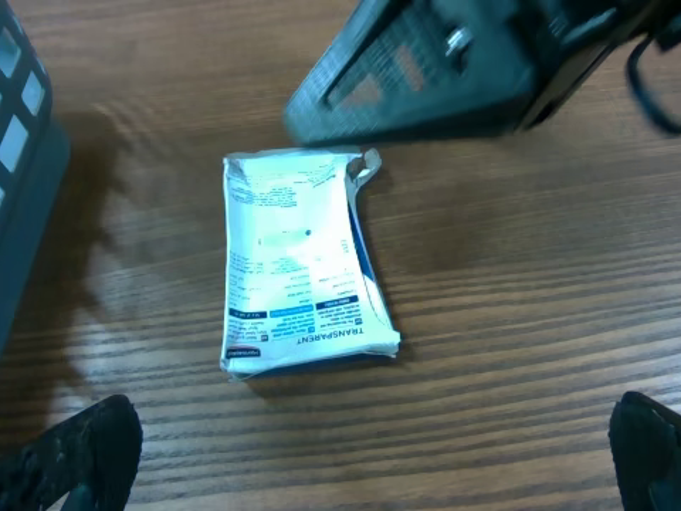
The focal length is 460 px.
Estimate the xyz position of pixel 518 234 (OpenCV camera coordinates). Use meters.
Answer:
(0.098, -0.011, 0.246)

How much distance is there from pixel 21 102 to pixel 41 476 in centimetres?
22.1

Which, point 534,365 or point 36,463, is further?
point 534,365

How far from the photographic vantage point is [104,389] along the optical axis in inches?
8.66

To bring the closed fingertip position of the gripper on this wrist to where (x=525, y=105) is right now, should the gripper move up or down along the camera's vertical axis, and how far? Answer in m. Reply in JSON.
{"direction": "up", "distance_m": 0.082}

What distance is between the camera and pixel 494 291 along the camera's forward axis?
230 mm

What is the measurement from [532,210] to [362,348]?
13.2cm

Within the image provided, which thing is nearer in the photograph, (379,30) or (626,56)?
(379,30)

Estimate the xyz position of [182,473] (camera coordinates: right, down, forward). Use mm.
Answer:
(-66, 92, 200)

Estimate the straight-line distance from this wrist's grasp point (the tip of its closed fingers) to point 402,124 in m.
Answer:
0.10

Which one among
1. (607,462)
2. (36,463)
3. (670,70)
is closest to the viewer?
(36,463)

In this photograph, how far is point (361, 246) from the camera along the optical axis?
0.23m

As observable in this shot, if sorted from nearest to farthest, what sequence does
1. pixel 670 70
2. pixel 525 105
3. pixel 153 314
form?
pixel 525 105, pixel 153 314, pixel 670 70

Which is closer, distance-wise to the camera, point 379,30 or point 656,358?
point 379,30

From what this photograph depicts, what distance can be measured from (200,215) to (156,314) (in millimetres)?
61

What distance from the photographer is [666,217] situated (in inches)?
9.63

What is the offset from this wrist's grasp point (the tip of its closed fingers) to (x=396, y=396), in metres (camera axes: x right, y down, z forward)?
(0.019, 0.030, 0.114)

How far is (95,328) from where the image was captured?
0.24m

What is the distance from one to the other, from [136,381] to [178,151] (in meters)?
0.14

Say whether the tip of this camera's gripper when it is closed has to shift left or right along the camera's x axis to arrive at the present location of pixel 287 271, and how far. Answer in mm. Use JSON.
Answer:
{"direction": "left", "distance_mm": 31}

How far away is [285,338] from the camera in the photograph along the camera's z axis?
0.20m

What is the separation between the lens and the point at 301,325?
0.20 m

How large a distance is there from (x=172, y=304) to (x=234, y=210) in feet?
0.19

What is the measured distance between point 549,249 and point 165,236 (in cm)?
21.0

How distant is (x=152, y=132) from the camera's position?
301 mm

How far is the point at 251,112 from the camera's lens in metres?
0.30

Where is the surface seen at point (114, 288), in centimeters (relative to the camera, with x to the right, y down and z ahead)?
(-11.6, 1.7, 24.6)
